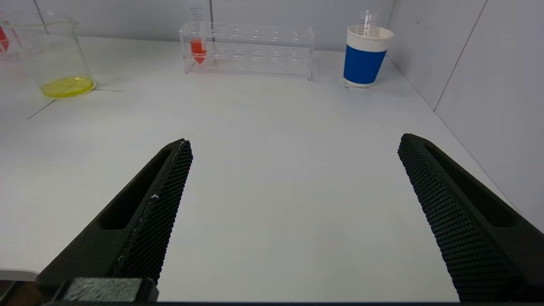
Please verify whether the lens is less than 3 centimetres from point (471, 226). No
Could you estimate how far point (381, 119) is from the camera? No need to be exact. 42 centimetres
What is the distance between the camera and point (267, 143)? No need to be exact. 36 centimetres
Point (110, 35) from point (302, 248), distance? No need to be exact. 70 centimetres
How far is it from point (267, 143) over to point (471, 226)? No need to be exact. 29 centimetres
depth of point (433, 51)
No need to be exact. 46 centimetres
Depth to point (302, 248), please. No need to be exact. 24 centimetres
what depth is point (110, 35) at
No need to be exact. 66 centimetres
